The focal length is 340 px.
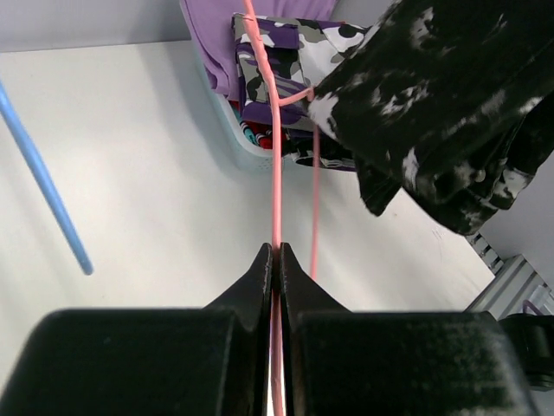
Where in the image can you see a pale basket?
(227, 130)

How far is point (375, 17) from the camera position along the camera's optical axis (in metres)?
0.776

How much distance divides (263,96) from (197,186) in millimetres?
177

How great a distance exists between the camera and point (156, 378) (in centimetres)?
3.1

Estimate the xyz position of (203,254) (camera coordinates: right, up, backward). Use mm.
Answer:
(-105, -60, -467)

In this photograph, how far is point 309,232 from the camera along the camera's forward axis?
1.812 feet

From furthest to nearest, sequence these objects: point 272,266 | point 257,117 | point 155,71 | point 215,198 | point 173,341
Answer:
1. point 155,71
2. point 215,198
3. point 257,117
4. point 272,266
5. point 173,341

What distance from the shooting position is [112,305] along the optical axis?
1.294 feet

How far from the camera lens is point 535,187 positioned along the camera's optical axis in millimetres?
659

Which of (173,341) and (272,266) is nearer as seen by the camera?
(173,341)

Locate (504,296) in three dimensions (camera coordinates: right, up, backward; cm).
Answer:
(43.4, -16.6, -64.8)

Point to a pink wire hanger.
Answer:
(275, 173)

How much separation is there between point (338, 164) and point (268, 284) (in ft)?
1.294

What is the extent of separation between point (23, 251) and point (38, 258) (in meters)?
0.018

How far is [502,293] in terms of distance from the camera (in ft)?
2.134

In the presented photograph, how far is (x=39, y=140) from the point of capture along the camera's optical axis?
46.2 centimetres

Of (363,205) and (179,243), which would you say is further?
(363,205)

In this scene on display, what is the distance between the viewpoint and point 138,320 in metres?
0.034

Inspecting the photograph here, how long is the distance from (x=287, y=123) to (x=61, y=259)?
1.055 ft
